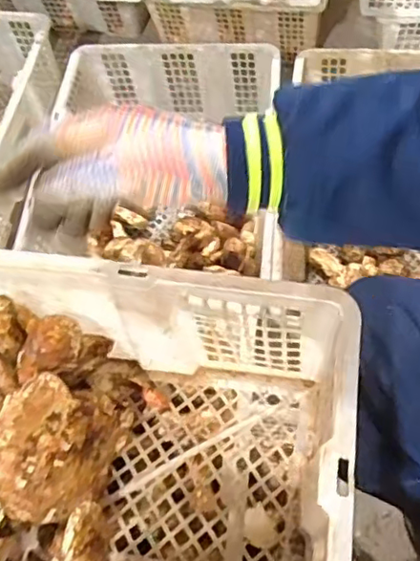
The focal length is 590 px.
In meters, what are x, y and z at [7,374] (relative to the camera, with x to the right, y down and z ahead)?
(-0.154, 0.069, 0.493)

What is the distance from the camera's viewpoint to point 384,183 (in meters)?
0.33

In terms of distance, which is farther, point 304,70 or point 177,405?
point 304,70

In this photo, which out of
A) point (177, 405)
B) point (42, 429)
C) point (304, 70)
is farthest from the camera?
point (304, 70)

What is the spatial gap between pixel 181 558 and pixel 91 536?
0.07 m

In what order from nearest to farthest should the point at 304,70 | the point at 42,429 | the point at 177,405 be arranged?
the point at 42,429
the point at 177,405
the point at 304,70

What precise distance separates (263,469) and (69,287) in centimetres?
22.1

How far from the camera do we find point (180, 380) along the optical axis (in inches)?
22.09

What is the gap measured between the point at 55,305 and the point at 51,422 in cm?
8.8

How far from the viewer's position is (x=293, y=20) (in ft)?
3.26

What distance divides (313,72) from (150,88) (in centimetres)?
29.2

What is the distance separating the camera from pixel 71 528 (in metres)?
0.48

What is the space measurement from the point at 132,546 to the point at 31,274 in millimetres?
227

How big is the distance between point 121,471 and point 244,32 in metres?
0.81

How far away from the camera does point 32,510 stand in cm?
48.0

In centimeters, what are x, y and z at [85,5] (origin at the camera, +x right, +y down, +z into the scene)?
(-24.2, -53.7, 112.9)

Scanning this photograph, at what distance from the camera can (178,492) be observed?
515 millimetres

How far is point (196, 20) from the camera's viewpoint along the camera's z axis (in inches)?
41.12

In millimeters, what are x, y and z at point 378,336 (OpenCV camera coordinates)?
(144, 46, 503)

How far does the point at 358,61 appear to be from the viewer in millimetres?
892

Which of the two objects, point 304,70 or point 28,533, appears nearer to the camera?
point 28,533

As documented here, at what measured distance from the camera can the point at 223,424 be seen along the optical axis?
534 millimetres
